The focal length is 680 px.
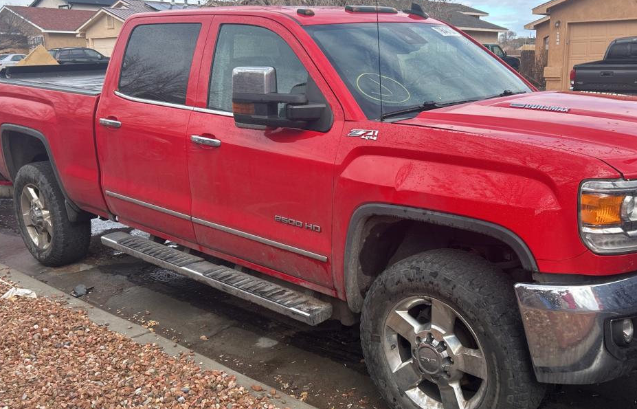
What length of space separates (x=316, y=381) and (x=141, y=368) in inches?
40.1

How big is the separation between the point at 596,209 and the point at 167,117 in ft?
9.49

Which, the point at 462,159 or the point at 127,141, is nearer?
the point at 462,159

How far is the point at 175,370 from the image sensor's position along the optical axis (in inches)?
156

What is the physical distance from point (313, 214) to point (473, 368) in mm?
1181

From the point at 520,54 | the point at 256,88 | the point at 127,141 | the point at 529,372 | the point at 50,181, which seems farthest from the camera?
the point at 520,54

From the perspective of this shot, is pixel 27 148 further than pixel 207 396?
Yes

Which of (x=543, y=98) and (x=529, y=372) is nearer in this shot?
(x=529, y=372)

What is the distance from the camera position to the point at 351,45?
391 centimetres

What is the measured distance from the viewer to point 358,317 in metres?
4.07

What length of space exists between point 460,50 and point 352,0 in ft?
47.5

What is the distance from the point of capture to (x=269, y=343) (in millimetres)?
4582

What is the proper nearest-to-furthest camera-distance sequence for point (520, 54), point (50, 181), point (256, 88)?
1. point (256, 88)
2. point (50, 181)
3. point (520, 54)

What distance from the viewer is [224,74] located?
4.29 metres

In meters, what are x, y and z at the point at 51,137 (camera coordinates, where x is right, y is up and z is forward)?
(-2.18, 0.55, 5.69)

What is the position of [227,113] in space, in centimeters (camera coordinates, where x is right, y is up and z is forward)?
(-55, 56, 416)

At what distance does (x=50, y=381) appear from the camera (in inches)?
154

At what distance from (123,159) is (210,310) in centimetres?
129

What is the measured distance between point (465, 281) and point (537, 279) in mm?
324

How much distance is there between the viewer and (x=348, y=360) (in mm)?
4276

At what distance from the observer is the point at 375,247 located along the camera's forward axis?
3528 millimetres

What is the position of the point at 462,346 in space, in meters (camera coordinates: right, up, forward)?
(0.66, -0.65, 3.05)

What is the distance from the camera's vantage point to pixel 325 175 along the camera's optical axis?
3.50 metres
